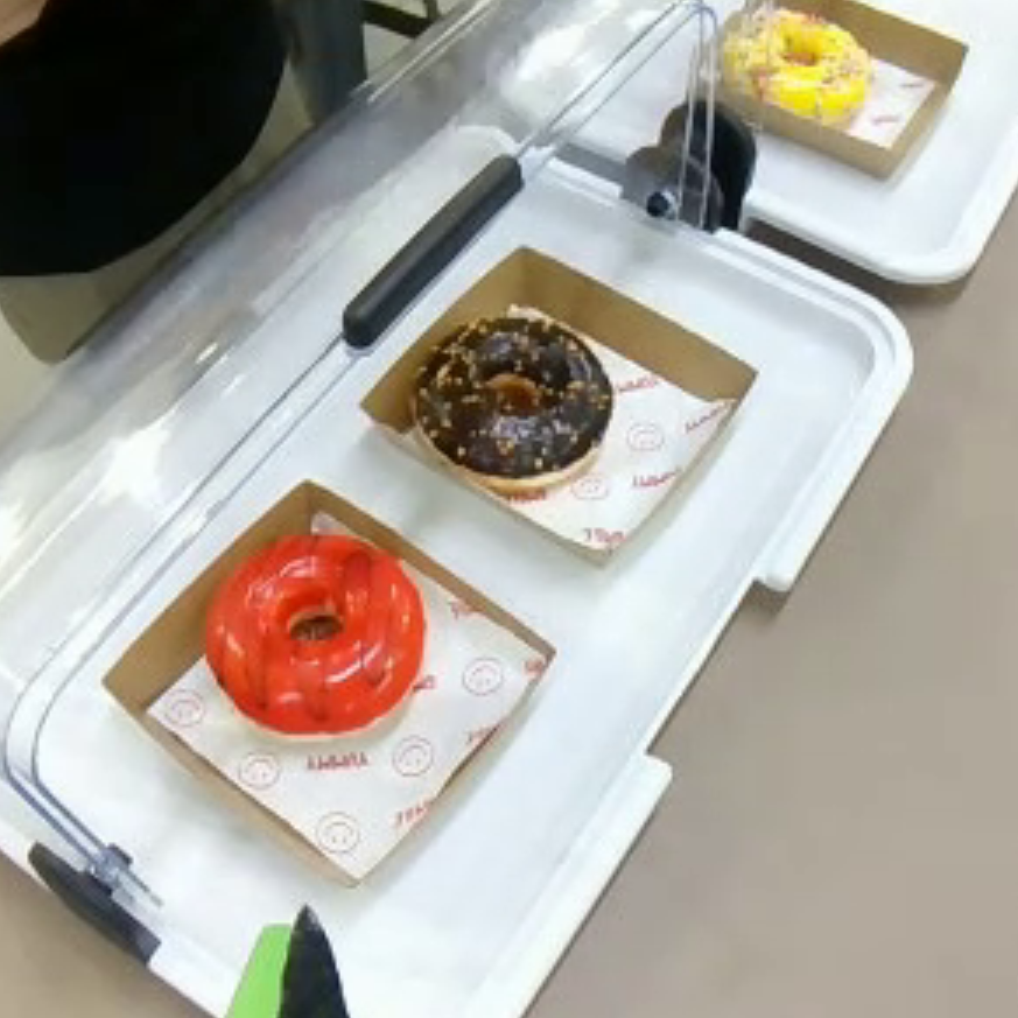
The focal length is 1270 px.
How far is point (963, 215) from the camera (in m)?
0.671
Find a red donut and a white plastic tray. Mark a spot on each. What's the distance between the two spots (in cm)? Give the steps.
Red donut: pixel (316, 624), depth ≈ 51.8 cm
White plastic tray: pixel (449, 939), depth ≈ 47.6 cm
Difference across the image ≈ 13.4 cm
Depth difference = 51.8 - 47.6 = 4.2 cm
Distance = √(difference across the image² + depth difference²) = √(13.4² + 4.2²) = 14.0 cm
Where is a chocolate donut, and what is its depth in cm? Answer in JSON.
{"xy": [512, 397], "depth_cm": 58.4}
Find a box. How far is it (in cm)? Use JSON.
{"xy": [893, 40], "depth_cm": 75.9}
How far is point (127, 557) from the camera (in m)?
0.366
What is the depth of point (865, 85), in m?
0.730
